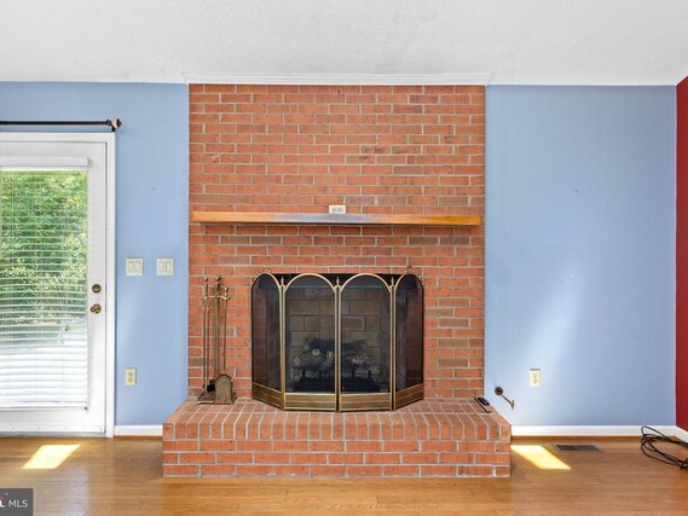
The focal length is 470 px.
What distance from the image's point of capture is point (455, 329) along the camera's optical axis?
297cm

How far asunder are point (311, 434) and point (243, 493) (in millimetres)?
428

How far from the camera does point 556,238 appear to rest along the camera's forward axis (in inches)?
119

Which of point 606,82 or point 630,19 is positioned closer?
point 630,19

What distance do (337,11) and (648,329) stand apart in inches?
105

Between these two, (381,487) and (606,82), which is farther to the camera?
(606,82)

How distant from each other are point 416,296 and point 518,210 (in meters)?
0.86

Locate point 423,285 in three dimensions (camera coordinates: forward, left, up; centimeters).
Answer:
(297, -50, -17)

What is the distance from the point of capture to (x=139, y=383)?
2.94m

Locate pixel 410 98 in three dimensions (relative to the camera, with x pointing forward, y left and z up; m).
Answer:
(2.96, -0.41, 1.00)

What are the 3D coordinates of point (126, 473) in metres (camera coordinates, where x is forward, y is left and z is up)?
(2.47, 1.15, -1.13)

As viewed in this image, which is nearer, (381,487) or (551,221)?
(381,487)

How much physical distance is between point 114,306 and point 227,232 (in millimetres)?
847

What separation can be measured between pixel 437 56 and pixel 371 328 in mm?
1599

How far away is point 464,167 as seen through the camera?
2980mm

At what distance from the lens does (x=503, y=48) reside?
2611mm

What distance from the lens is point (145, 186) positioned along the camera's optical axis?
9.69 ft

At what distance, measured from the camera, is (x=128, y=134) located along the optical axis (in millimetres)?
2956

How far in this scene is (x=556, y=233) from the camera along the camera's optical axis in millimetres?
3025

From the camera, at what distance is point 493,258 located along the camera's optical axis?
3.01 metres

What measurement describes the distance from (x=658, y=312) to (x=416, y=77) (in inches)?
84.0
